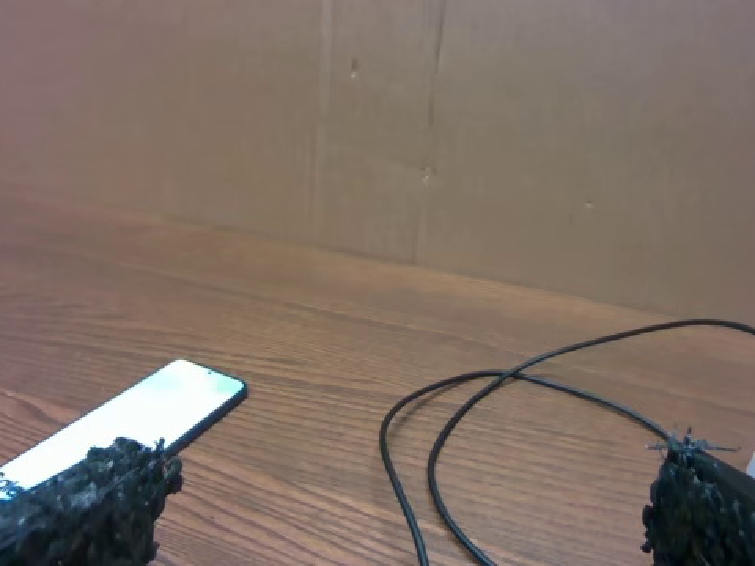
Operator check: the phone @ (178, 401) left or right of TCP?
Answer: left
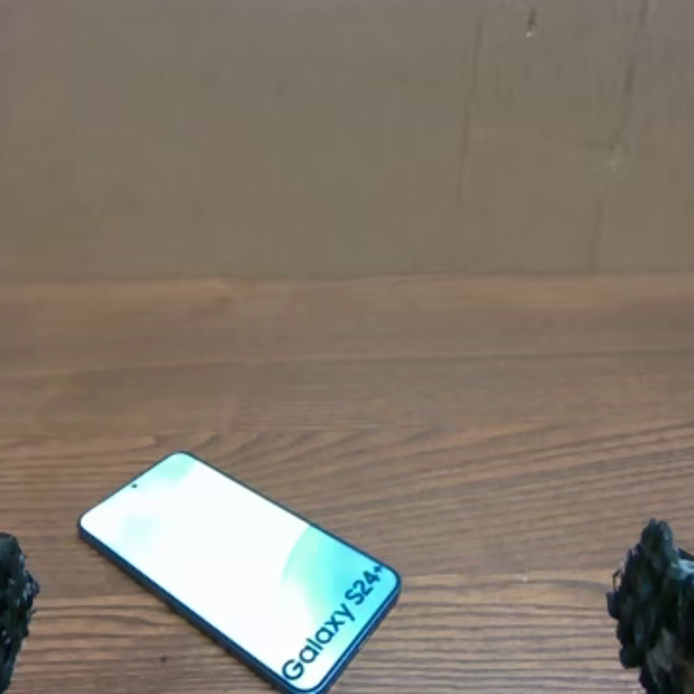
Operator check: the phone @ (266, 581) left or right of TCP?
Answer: left
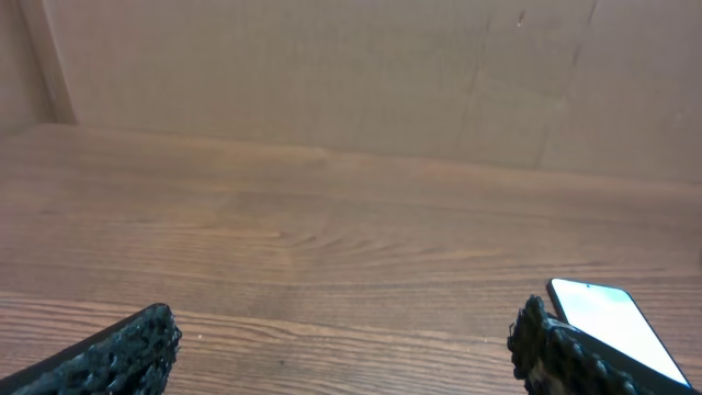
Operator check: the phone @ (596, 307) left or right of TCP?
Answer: right
